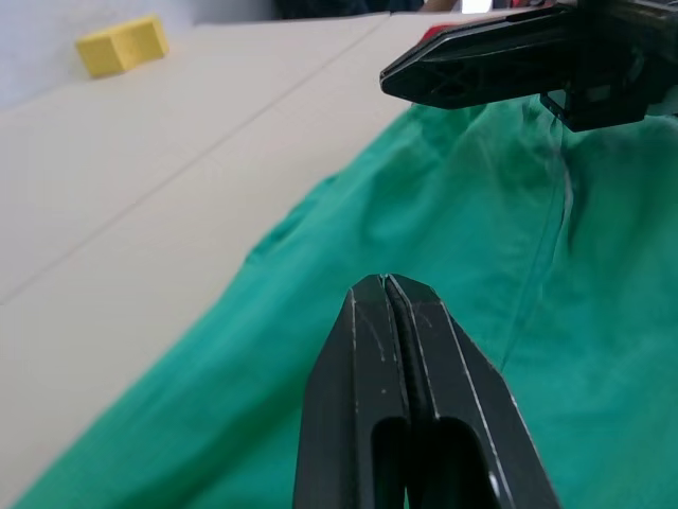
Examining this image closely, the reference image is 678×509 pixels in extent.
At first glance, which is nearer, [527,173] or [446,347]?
[446,347]

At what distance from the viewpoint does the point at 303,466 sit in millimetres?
54

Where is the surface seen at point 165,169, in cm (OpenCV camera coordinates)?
(-14.3, -6.9, 33.9)

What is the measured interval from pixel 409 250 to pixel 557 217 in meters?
0.061

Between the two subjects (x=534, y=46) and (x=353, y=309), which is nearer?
(x=353, y=309)

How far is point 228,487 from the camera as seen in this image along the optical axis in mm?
102

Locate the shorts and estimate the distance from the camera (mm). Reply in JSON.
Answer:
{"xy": [445, 265], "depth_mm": 155}

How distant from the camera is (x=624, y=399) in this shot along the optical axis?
12.0cm

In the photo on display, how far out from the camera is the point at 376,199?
169 millimetres

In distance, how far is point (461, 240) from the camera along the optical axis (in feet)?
0.525

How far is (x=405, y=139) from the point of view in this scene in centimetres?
20.2

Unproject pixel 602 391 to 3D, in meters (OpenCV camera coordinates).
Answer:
(0.080, 0.042, 0.123)

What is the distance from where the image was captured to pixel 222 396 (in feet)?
0.363

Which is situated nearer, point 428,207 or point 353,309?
point 353,309

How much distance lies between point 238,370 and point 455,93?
0.463 ft

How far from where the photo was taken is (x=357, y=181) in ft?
0.577

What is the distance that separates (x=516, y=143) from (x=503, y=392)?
0.499 ft

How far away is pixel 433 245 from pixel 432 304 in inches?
3.43
